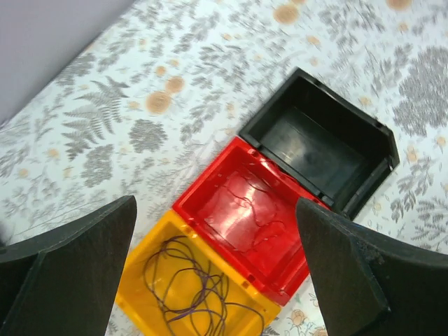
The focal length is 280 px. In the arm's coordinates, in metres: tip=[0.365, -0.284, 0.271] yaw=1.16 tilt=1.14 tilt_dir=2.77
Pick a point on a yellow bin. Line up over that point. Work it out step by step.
Yellow bin: pixel (145, 276)
Spot straight below the gripper: (235, 229)
Offset right in the picture ≈ -0.122 m
Offset up in the picture ≈ -0.064 m
Picture right, in the arm's axes = (cos(yaw), sin(yaw)) = (cos(1.16), sin(1.16)) = (0.399, 0.917)
Picture up, in the arm's axes = (-sin(yaw), cos(yaw)) = (-0.917, 0.399)
Move = offset right × picture right + offset up × picture up = -0.122 × (0.399, 0.917) + (-0.064) × (-0.917, 0.399) = (0.010, -0.137) m
Goal = tip + move = (0.365, -0.284) + (0.010, -0.137) = (0.375, -0.421) m
Length of the move = √(0.010² + (-0.137)²) = 0.137 m
Lined up to begin with (within 0.02 m)? 0.137 ≥ 0.02, so no
